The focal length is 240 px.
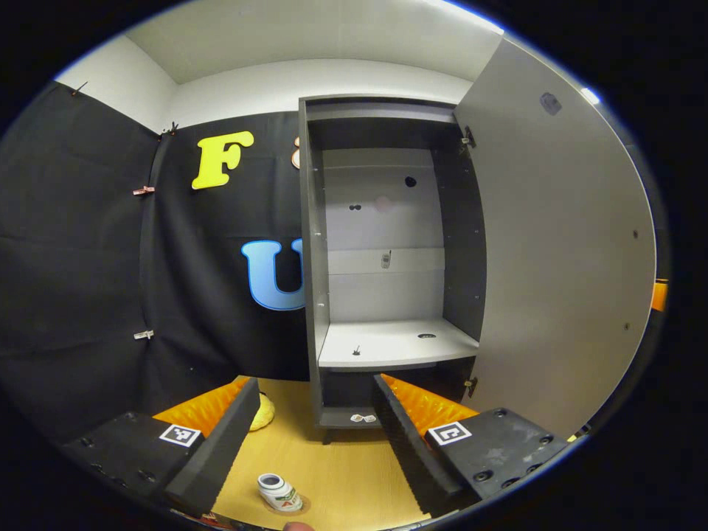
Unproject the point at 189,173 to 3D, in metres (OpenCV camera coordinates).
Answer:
(-0.689, -0.466, 0.768)

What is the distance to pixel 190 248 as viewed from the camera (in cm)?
78.3

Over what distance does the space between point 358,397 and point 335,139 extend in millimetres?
803

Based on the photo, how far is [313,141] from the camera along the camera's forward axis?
47.1 centimetres

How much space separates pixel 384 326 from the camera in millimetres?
639

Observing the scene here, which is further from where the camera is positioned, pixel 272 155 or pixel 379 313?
pixel 272 155

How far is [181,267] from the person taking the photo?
0.77 m

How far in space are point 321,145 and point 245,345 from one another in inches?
34.45

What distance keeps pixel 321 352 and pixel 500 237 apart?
0.43 m

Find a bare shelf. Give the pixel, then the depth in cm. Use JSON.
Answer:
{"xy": [391, 344], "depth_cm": 50.1}

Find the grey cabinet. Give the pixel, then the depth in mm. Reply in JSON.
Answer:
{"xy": [316, 294], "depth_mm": 432}

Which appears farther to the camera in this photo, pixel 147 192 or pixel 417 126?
pixel 147 192

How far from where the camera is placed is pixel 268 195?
82.8 centimetres

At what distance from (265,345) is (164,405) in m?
0.69

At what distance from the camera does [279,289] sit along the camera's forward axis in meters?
0.84

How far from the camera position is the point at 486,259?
1.425 ft

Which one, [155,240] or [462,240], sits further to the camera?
[155,240]

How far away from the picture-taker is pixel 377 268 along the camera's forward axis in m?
0.69

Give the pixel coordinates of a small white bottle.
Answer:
(277, 492)

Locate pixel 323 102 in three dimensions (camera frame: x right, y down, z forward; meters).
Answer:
(-0.047, -0.413, 0.407)
